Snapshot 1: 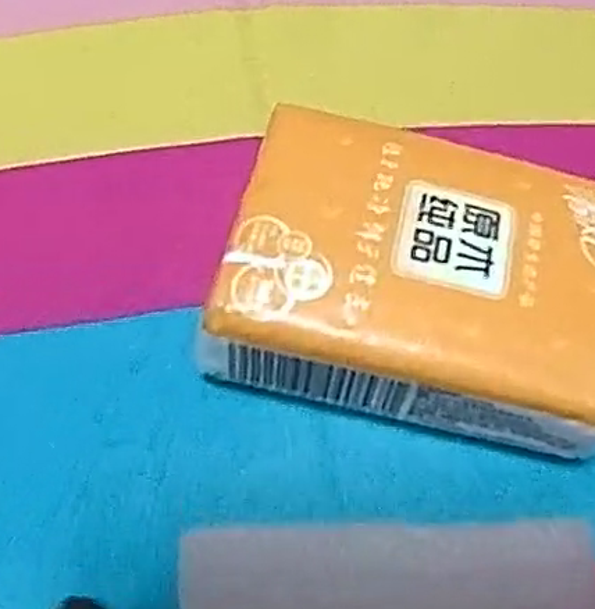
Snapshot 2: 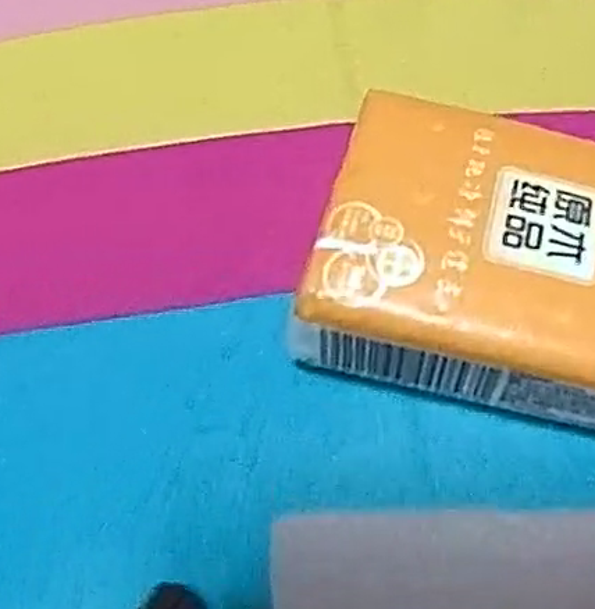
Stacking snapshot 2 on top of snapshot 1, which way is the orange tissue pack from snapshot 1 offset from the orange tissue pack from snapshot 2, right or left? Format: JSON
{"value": "left"}

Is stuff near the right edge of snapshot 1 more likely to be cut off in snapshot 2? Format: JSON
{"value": "yes"}

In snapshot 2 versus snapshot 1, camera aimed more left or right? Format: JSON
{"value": "left"}

